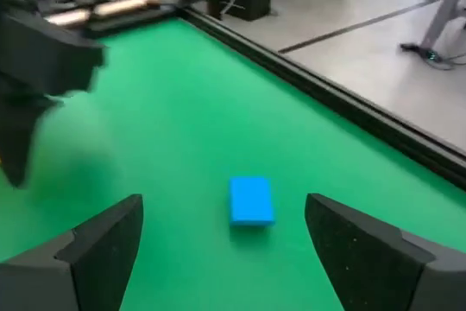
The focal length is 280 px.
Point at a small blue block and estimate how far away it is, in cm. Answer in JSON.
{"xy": [251, 201], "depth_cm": 20.2}
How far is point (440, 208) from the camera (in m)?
0.210
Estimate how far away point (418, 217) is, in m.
0.206
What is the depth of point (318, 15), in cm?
256.7
